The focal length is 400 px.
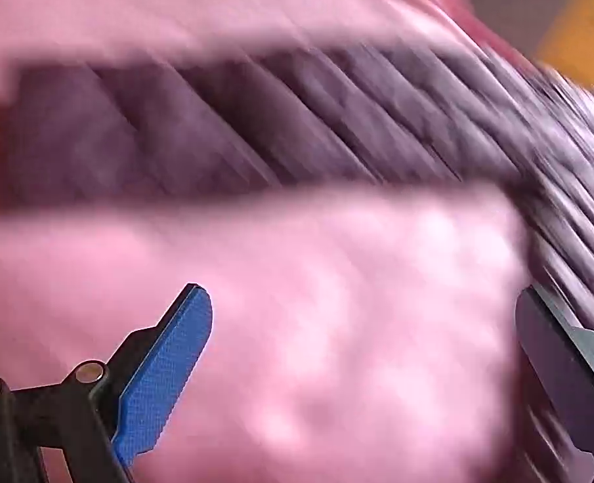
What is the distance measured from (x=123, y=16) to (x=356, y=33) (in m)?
0.224

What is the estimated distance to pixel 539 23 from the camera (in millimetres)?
792

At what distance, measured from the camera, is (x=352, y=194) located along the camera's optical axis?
248 mm

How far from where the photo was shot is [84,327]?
0.158 metres

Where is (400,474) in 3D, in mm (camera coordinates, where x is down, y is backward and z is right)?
(111, -163, 42)

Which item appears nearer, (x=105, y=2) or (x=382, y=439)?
(x=382, y=439)

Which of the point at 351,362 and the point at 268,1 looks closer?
the point at 351,362

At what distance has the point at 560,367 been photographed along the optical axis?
0.258ft

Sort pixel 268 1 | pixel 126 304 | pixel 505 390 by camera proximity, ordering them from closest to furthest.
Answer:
pixel 126 304
pixel 505 390
pixel 268 1

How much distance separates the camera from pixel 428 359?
202mm

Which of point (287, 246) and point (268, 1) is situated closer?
point (287, 246)

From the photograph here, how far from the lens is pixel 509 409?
19.3 centimetres

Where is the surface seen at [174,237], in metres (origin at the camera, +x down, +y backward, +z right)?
(0.000, -0.197, -0.061)

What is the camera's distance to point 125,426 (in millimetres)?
73

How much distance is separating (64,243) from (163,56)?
162 millimetres

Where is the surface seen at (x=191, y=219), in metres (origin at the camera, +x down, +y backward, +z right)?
(-0.010, -0.205, -0.055)

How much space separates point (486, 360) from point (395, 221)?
0.103m

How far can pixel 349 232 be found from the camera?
0.235m

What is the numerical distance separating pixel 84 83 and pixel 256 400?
21.7 cm

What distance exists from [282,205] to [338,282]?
0.053 meters

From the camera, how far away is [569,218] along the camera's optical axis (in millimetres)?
274

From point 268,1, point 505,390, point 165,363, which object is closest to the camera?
point 165,363

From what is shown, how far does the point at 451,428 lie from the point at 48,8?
1.359 feet
